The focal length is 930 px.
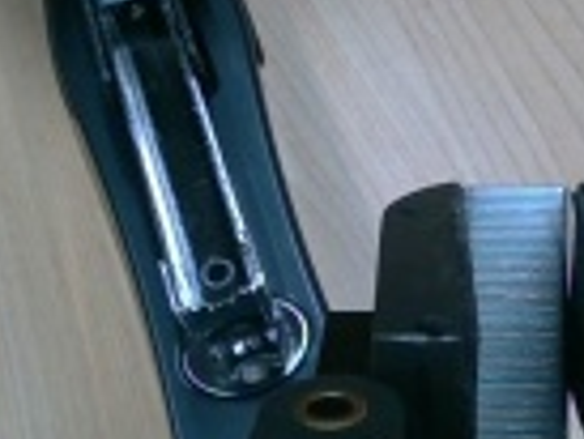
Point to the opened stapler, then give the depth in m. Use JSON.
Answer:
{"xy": [155, 100], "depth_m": 0.215}

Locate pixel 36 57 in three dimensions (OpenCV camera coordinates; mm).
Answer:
(-70, -46, 274)

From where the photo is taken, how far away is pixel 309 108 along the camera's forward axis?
0.255 m

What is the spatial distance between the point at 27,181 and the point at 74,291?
3.6 cm

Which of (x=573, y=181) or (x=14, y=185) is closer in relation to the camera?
(x=573, y=181)

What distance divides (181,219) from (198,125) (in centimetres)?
2.2

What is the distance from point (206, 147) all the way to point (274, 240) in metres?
0.026

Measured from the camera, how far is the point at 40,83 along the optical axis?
0.270 m

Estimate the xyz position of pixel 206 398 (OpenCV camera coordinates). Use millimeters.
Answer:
(-18, 39, 208)

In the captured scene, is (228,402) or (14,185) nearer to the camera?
(228,402)

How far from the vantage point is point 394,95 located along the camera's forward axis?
0.831 ft

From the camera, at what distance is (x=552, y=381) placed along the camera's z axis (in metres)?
0.099

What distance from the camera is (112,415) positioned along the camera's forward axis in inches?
8.83

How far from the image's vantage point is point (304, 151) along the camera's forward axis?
249 mm

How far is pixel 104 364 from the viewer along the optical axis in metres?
0.230

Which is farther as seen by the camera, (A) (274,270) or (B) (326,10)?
(B) (326,10)

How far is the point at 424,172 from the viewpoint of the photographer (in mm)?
241

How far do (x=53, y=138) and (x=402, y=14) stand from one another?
102 mm
